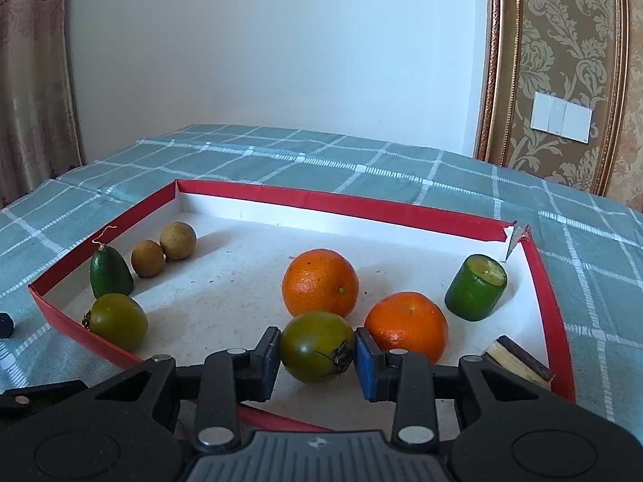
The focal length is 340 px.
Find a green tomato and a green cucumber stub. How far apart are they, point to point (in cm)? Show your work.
Green tomato: at (318, 340), depth ≈ 12.0 cm
Green cucumber stub: at (475, 291), depth ≈ 19.1 cm
Offset across the image ≈ 9.6 cm
Depth offset = 19.1 - 12.0 = 7.1 cm
Straight-line distance = √(offset across the image² + depth offset²) = √(9.6² + 7.1²) = 11.9 cm
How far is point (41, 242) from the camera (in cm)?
27.9
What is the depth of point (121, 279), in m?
0.205
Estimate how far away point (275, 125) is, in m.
0.838
